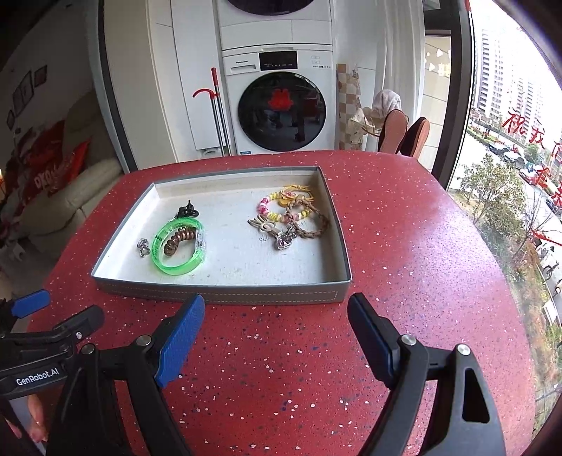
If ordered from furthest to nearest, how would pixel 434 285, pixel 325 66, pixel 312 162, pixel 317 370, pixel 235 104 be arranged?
pixel 235 104 > pixel 325 66 > pixel 312 162 > pixel 434 285 > pixel 317 370

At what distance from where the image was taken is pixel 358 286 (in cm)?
20.3

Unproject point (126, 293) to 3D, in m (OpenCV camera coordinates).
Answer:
(-0.171, 0.063, 0.202)

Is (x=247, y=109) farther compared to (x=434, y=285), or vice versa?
(x=247, y=109)

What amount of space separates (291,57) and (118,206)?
3.463ft

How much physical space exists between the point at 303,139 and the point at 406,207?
3.358 ft

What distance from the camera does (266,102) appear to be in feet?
3.279

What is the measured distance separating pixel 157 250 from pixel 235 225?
0.342 ft

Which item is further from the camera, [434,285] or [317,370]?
[434,285]

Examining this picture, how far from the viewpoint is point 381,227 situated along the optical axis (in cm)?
26.0

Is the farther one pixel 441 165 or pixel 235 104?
pixel 235 104

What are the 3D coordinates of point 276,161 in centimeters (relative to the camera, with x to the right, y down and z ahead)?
(0.3, -15.8, 41.6)

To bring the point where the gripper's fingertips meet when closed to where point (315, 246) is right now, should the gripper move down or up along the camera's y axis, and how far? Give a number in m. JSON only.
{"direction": "up", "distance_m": 0.028}

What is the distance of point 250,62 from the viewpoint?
2.740 ft

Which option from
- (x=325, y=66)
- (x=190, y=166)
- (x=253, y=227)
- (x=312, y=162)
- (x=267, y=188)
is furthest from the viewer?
(x=325, y=66)

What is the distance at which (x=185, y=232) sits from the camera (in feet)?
0.799

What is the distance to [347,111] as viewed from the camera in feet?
3.506

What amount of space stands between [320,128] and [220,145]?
1.871 ft

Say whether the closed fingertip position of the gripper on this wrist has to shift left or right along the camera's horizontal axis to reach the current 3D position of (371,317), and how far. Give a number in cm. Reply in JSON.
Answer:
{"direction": "right", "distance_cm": 4.2}

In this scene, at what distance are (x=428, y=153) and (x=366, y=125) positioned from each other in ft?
2.807

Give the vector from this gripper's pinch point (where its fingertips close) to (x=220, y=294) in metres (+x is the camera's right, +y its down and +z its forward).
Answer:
(-0.050, 0.012, 0.054)

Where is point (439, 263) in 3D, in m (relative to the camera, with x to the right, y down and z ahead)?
(0.203, 0.029, 0.209)

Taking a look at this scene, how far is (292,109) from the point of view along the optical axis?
1.024 metres

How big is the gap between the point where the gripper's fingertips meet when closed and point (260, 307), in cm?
7.4

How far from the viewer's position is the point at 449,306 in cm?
16.8

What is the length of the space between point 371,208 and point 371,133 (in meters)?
0.775

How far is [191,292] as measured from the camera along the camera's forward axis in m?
0.183
